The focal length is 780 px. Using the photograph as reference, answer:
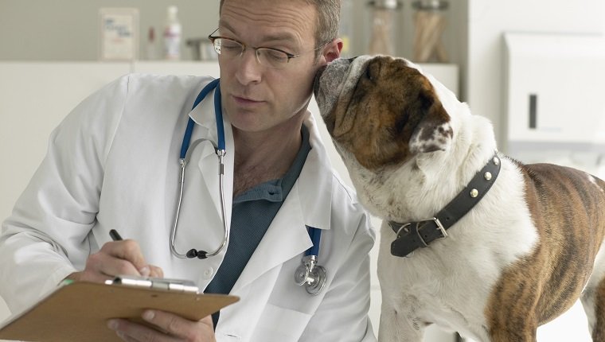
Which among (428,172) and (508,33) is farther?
(508,33)

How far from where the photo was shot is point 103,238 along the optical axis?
144 cm

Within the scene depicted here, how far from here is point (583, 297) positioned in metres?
1.63

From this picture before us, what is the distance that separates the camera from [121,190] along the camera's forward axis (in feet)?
4.66

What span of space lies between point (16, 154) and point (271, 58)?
1669 millimetres

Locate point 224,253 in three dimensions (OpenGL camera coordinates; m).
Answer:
(-0.14, -0.15, -1.42)

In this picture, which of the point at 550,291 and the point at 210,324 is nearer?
the point at 210,324

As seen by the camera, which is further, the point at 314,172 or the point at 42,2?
the point at 42,2

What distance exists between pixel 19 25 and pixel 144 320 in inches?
92.8

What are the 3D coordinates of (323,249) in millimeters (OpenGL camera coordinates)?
(42, -156, -1562)

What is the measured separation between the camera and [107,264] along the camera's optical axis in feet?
3.57

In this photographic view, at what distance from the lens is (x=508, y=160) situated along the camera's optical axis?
147 cm

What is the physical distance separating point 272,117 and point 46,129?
159 cm

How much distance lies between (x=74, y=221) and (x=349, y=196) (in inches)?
22.1

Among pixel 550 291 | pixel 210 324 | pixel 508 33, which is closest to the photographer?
pixel 210 324

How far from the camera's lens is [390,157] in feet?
4.53

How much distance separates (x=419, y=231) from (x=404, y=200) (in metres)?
0.06

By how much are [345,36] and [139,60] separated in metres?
0.77

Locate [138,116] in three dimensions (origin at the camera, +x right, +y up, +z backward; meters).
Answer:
(-0.31, 0.10, -1.50)

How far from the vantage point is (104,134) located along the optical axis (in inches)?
57.6

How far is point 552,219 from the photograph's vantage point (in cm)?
142

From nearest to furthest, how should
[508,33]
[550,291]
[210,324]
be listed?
[210,324] → [550,291] → [508,33]

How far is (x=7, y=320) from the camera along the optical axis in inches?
39.6
